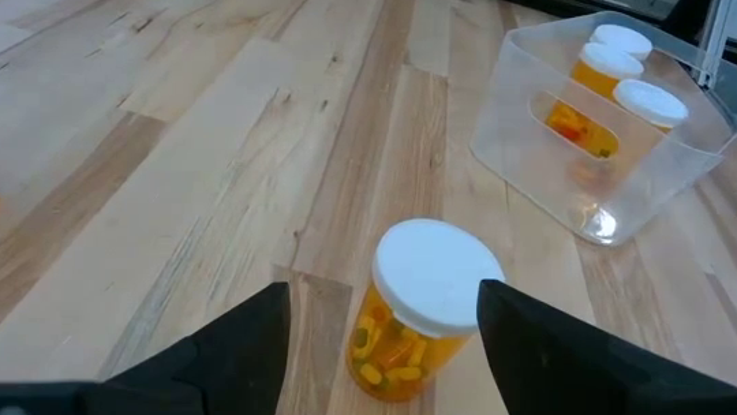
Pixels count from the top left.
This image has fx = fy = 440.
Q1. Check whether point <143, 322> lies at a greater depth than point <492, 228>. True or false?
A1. false

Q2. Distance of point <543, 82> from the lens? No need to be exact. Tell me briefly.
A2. Roughly 27 centimeters.

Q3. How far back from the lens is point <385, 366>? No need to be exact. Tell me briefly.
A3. Looks like 17 centimeters.

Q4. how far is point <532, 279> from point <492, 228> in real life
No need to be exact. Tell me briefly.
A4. Around 4 centimeters, point to point.

